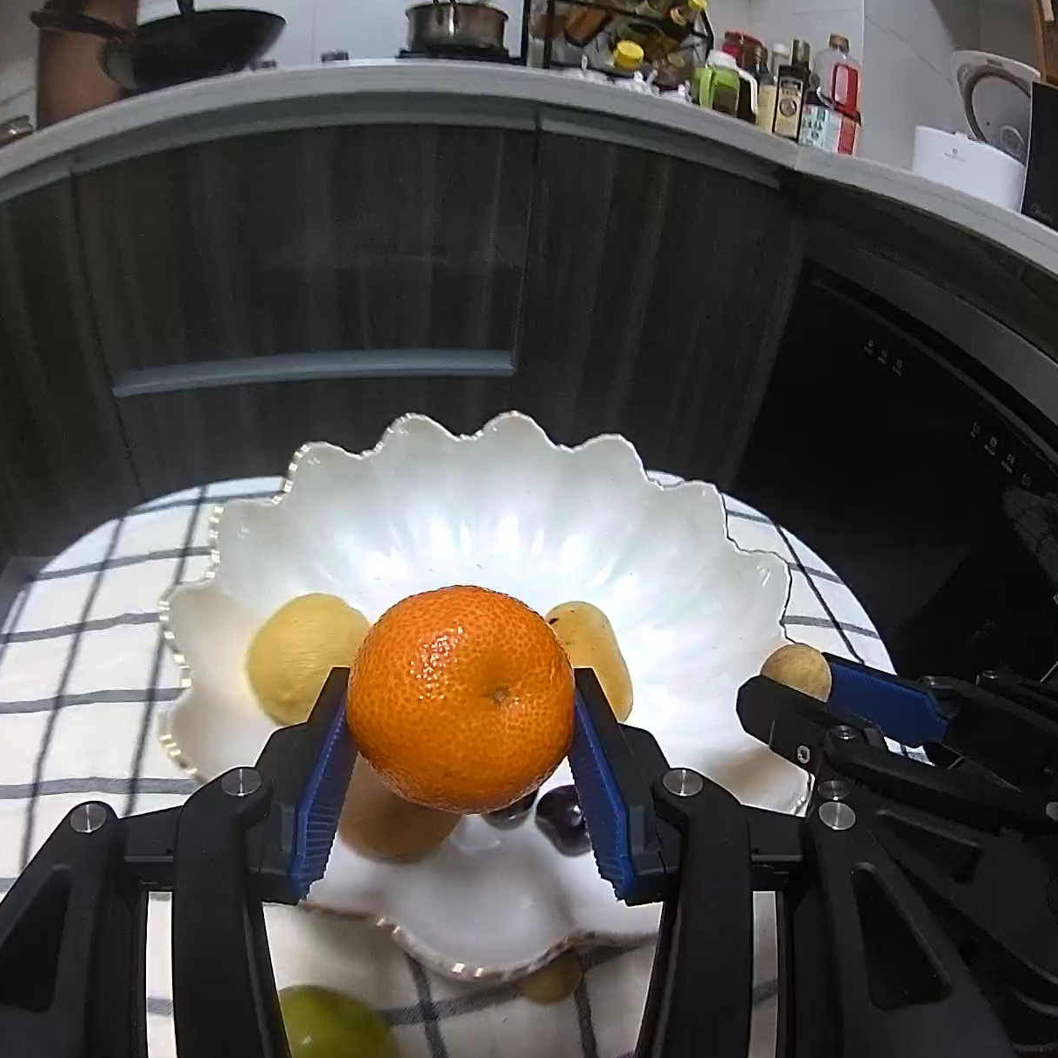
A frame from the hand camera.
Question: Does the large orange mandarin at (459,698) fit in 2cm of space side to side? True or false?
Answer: false

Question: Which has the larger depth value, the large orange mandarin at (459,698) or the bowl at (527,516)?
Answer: The more distant is the bowl.

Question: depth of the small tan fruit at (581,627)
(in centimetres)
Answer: The small tan fruit at (581,627) sits about 23.1cm away.

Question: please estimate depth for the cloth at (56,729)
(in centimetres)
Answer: 21.4cm, roughly.

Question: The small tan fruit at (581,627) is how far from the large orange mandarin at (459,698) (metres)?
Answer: That's roughly 0.149m.

